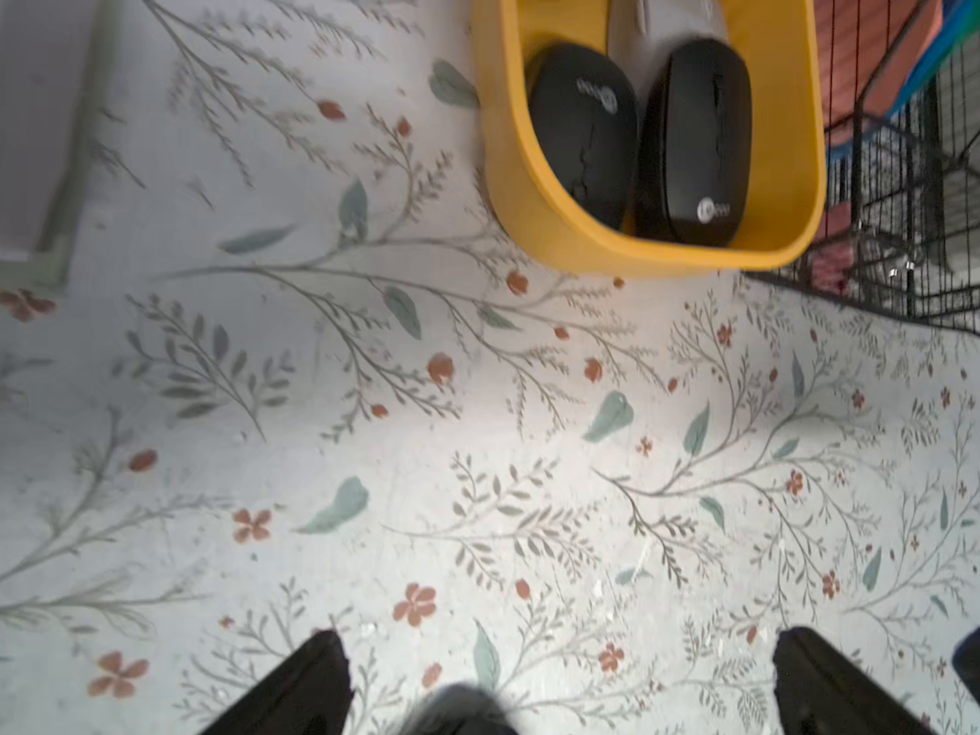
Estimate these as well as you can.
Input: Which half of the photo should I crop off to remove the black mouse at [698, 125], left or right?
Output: right
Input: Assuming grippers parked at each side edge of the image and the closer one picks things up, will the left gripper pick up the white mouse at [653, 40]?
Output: no
